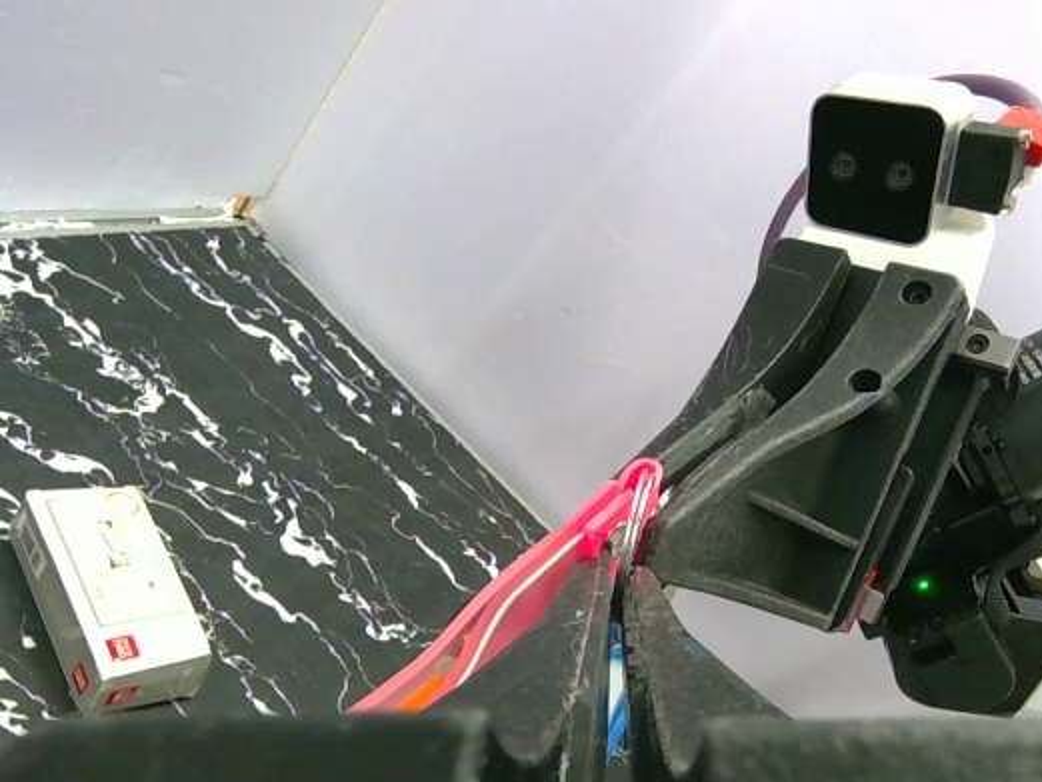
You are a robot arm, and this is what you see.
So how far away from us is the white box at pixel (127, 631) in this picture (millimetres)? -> 373 mm
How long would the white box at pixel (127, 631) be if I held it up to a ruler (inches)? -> 5 in
